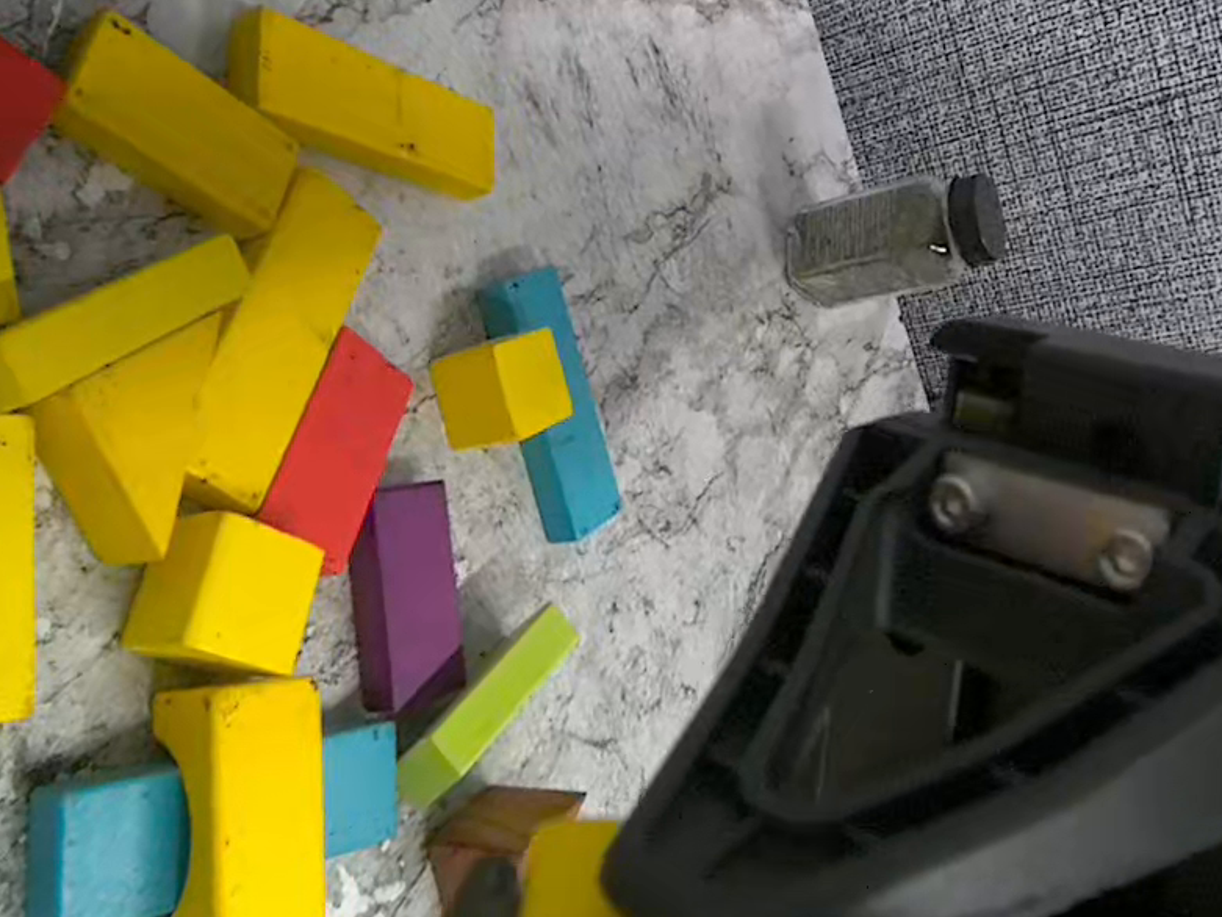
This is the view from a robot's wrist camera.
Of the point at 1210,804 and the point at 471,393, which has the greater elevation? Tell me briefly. Of the point at 1210,804 and the point at 471,393, the point at 1210,804 is higher.
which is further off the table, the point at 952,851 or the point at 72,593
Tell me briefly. Of the point at 952,851 and the point at 72,593, the point at 952,851 is higher.
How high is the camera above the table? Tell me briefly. The lens's height over the table is 10.0 inches.
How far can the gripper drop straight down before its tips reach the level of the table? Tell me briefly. The tool tip's height over the table is 7.6 inches.
